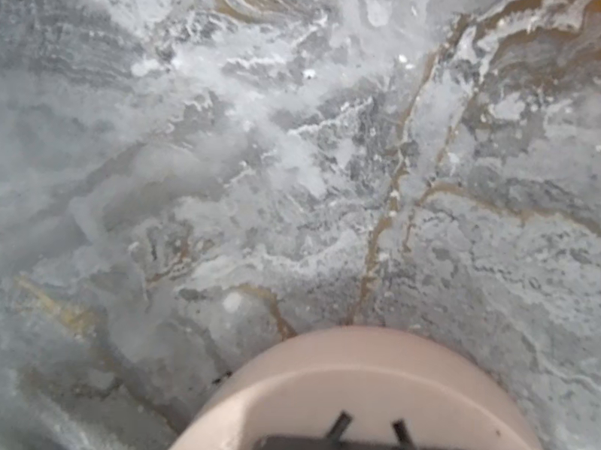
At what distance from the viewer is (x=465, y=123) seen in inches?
4.97

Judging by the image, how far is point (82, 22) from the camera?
0.479 ft

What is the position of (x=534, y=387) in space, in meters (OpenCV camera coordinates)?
(0.061, 0.039, 0.124)

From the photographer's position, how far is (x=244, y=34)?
137mm

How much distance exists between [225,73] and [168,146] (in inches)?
0.93

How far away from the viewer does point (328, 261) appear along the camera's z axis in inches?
5.30

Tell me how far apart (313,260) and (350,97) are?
0.041 m

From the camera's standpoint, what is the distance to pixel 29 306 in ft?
0.496

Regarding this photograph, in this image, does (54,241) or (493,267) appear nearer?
(493,267)

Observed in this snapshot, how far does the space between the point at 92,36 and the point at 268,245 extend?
2.83 inches

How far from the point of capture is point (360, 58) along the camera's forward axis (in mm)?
131

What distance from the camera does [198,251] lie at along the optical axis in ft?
0.464

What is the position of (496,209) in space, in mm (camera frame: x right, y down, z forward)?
(51, -4, 125)

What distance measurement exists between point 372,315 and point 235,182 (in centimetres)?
4.9

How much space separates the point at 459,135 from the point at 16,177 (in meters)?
0.121

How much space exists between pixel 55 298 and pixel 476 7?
134mm

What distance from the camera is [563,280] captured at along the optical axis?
122 millimetres

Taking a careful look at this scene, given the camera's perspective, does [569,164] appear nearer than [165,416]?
Yes

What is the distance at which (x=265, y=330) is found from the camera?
0.454ft

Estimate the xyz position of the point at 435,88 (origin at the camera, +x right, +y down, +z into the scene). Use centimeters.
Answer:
(3.6, -3.4, 12.7)

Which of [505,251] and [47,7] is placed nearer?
[505,251]
